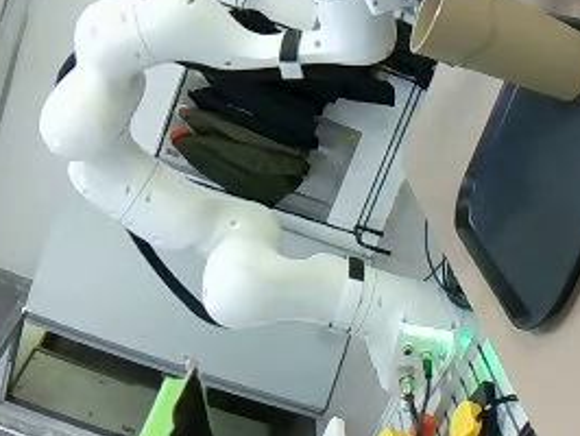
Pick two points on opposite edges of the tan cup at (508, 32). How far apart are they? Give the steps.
True size ≈ 7.1 cm
Endpoints: (493, 76), (520, 0)
Size in pixels = √((520 − 493)² + (76 − 0)²) = 81 px
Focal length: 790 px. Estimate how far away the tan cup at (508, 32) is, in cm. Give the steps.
Depth = focal length × true size / size in pixels = 790 × 7.1 / 81 = 69.2 cm
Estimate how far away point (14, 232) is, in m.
4.579
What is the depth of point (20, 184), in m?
4.516
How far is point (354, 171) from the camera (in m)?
4.579
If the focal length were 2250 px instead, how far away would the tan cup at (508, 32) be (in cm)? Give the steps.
Depth = focal length × true size / size in pixels = 2250 × 7.1 / 81 = 197.2 cm
